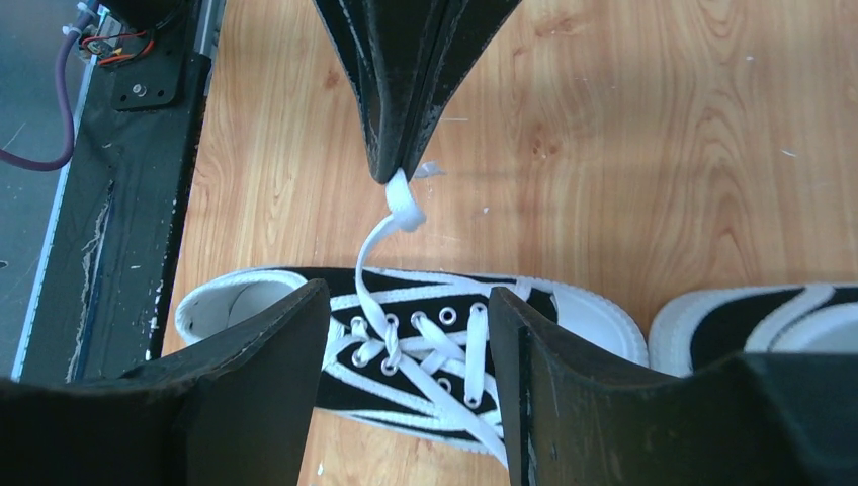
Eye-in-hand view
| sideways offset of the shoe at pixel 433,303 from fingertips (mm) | right: 10 |
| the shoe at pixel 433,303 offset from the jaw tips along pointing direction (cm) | 3 |
